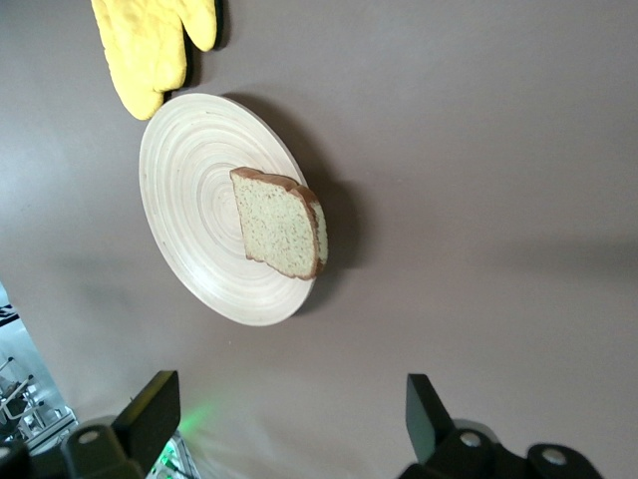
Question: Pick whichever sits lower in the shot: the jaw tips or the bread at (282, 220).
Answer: the jaw tips

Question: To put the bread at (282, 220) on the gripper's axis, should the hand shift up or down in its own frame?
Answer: up

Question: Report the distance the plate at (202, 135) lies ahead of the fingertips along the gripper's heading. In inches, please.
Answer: 12.3 inches

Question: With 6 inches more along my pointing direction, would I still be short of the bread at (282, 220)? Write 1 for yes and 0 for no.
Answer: 1

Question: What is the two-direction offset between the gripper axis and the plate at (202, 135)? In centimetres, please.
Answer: 12.7 centimetres to the left, 15.0 centimetres up

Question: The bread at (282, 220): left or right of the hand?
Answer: left

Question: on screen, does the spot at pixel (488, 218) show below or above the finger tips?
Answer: above

